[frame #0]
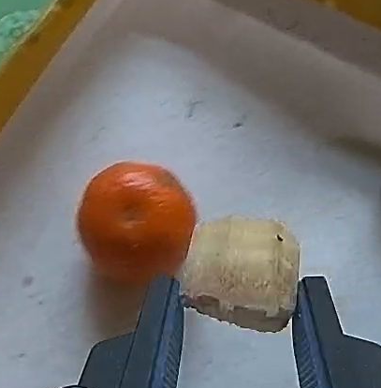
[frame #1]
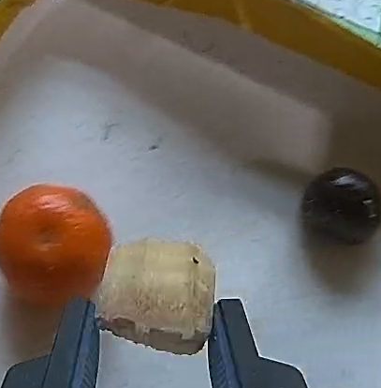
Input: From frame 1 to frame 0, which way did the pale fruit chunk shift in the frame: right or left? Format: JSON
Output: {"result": "right"}
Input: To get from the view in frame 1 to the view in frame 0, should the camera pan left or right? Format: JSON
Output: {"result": "left"}
